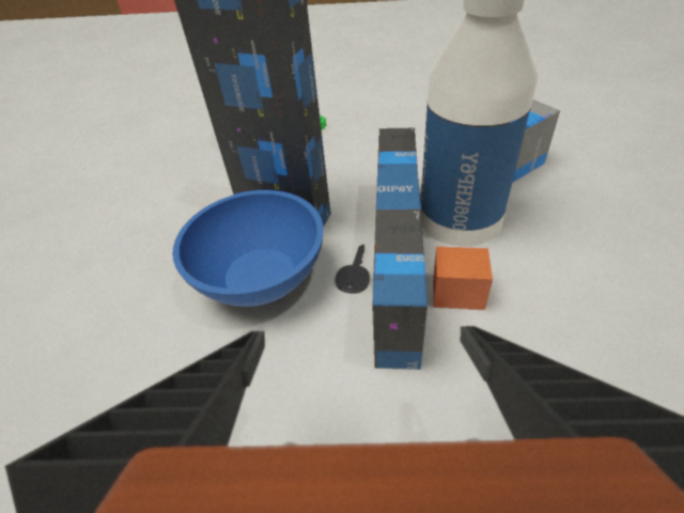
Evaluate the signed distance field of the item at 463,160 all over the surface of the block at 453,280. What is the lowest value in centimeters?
3.0

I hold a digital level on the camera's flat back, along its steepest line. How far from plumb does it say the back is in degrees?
45

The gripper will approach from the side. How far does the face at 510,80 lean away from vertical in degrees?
29

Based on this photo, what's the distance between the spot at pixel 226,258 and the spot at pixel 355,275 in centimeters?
9.2

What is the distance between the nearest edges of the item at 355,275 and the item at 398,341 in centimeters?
0.5

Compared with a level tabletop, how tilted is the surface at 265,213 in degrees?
63

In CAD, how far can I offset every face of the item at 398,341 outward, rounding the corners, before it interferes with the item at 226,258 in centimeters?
3.3

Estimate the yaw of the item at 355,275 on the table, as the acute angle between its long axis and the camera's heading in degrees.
10

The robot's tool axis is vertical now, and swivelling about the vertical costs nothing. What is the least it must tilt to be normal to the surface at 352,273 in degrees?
0

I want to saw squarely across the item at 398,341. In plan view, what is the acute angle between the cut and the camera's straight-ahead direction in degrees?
86

